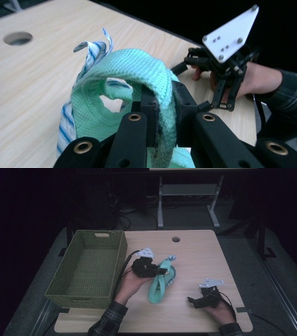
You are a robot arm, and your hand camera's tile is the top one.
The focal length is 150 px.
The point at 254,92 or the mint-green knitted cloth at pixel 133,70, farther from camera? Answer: the point at 254,92
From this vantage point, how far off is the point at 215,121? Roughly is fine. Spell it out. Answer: three inches
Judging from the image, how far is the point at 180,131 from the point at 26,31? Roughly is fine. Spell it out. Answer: sixteen inches
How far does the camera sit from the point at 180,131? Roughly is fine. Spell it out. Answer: three inches
